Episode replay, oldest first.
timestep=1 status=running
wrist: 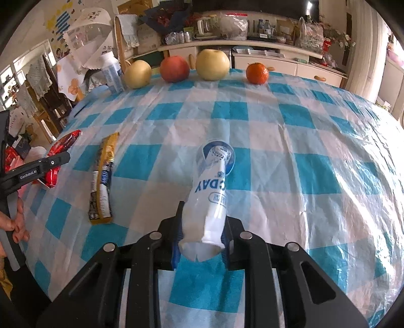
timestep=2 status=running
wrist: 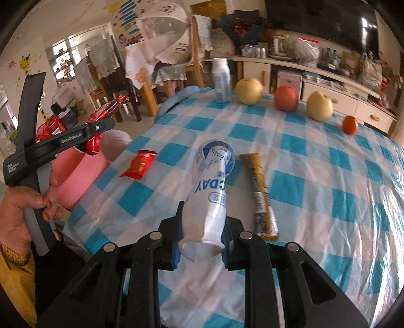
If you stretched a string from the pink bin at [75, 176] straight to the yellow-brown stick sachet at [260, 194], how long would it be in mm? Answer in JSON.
{"result_mm": 342}
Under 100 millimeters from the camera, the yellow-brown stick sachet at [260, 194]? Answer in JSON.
{"result": false}
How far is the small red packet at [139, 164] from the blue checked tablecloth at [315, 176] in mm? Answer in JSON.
{"result_mm": 311}
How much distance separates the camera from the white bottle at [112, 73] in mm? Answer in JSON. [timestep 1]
{"result_mm": 319}
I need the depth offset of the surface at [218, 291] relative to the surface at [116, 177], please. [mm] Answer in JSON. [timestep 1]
{"result_mm": -82}
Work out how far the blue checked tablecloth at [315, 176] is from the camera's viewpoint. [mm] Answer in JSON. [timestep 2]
{"result_mm": 212}
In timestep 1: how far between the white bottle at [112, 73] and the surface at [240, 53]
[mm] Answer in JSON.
{"result_mm": 1112}
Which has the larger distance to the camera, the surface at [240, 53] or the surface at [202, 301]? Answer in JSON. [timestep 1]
{"result": "surface at [240, 53]"}
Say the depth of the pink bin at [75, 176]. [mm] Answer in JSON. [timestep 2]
{"result_mm": 241}
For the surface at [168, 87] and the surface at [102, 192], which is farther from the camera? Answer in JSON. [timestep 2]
{"result": "surface at [168, 87]"}
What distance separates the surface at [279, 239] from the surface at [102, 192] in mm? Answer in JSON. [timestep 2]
{"result_mm": 315}
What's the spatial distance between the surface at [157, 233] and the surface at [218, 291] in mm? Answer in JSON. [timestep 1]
{"result_mm": 73}
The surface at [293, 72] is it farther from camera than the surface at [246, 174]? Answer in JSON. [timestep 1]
{"result": true}
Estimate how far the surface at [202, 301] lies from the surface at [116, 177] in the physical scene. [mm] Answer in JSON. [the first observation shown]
{"result_mm": 165}
